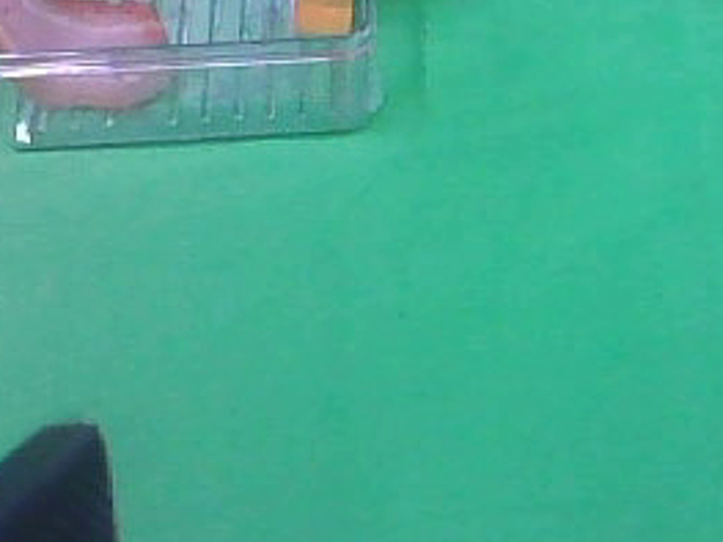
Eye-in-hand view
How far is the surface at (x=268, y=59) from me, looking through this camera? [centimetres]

About 43.9 centimetres

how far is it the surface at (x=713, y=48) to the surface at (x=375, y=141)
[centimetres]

About 12.6 centimetres

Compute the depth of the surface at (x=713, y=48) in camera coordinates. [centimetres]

About 47.5 centimetres

